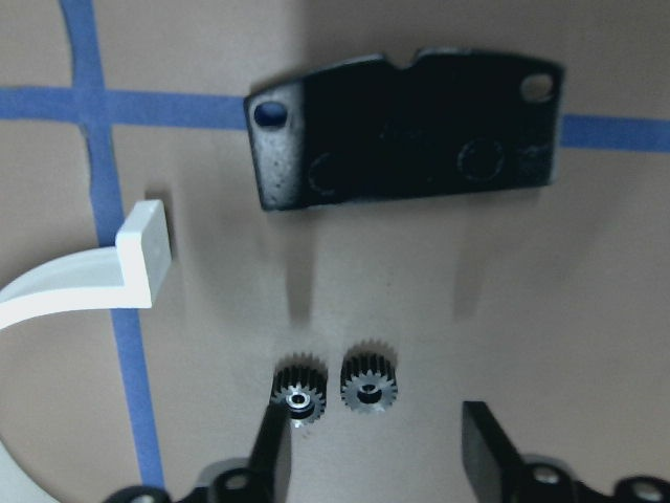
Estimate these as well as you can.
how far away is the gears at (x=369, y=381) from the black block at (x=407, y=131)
9.4 cm
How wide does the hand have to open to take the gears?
2.1 cm
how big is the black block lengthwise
8.9 cm
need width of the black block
3.7 cm
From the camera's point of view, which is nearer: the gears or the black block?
the black block
